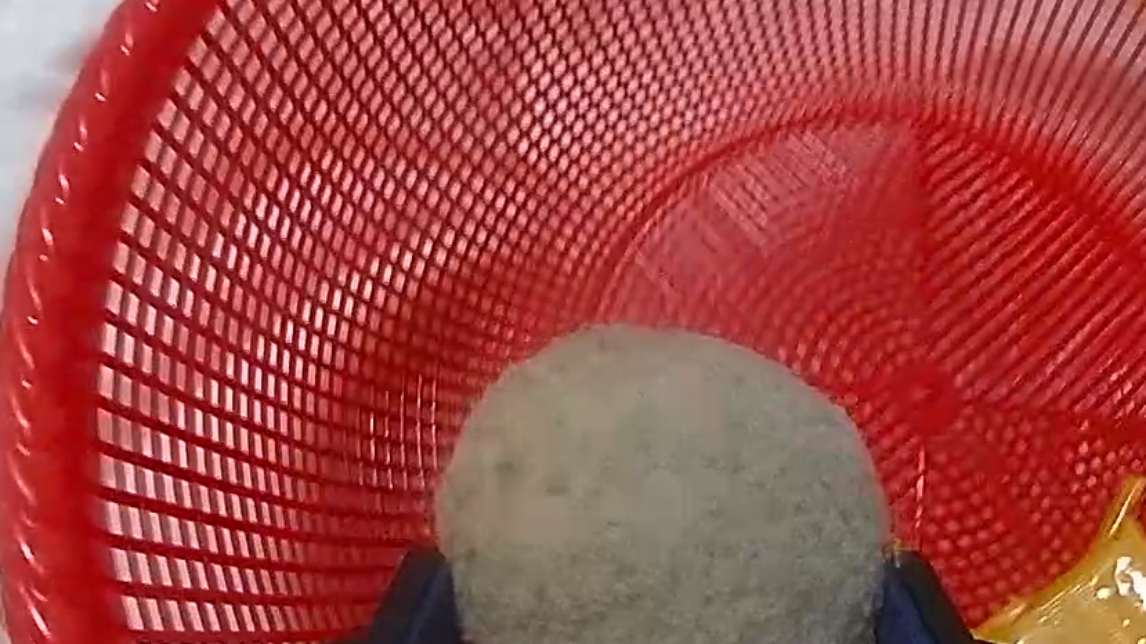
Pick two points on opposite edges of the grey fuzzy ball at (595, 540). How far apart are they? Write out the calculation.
Physical size: about 6.0 cm
Edge pixels: (436, 517), (879, 583)
Apparent size = sqrt((879 - 436)^2 + (583 - 517)^2) = 448 px
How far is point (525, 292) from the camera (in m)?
0.203
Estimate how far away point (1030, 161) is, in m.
0.229
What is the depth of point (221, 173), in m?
0.135
